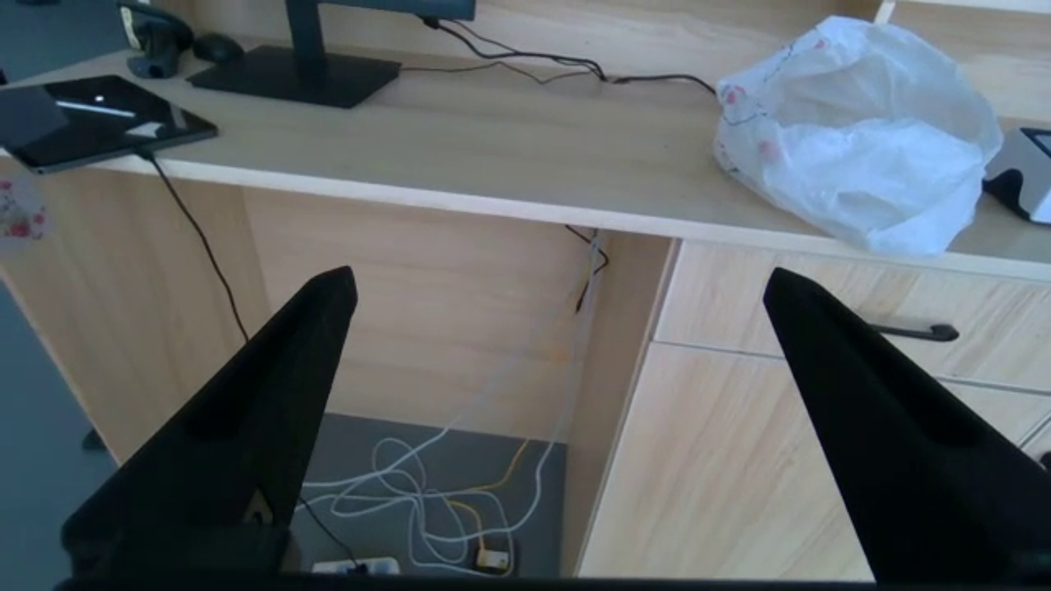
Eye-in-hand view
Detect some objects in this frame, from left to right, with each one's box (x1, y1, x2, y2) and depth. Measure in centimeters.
black tablet: [0, 76, 217, 174]; 54.7 cm
black barcode scanner: [117, 0, 194, 79]; 73.6 cm
black computer monitor: [189, 0, 476, 108]; 72.8 cm
black computer mouse: [192, 33, 245, 64]; 75.4 cm
white plastic bag: [716, 16, 1003, 254]; 44.3 cm

